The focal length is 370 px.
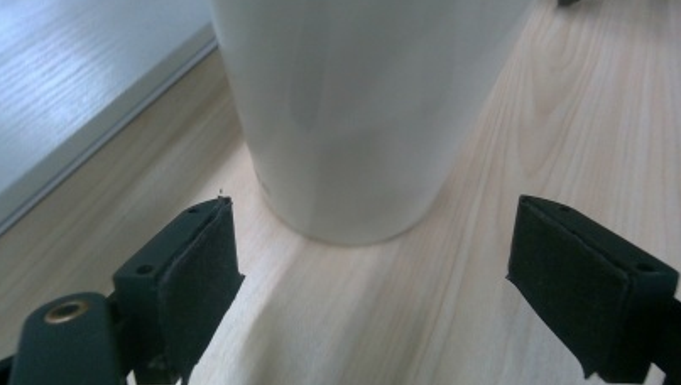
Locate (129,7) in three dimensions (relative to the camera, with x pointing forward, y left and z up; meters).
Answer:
(0.191, 0.111, 0.098)

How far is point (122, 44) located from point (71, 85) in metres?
0.03

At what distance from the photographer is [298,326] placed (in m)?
0.13

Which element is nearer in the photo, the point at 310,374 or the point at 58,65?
the point at 310,374

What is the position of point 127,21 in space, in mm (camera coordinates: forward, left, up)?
(185, 109, 87)

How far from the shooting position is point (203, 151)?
166 millimetres

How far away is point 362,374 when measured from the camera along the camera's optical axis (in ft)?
0.40

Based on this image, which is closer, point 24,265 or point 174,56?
point 24,265

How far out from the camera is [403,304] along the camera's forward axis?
13.4 cm

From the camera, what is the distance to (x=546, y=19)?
9.31 inches

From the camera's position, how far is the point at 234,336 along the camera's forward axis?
0.13 meters

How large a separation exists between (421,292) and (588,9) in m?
0.24

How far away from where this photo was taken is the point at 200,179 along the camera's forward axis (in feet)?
0.52

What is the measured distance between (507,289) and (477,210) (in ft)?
0.11

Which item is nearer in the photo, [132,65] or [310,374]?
[310,374]

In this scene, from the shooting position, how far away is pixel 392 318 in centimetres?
13.2

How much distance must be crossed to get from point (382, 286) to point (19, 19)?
219mm

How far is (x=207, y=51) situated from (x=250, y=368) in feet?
0.52

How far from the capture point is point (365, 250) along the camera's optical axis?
0.14 metres

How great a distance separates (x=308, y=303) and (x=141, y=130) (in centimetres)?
11.2

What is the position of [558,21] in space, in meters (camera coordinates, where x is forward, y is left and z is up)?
(0.236, -0.141, 0.111)
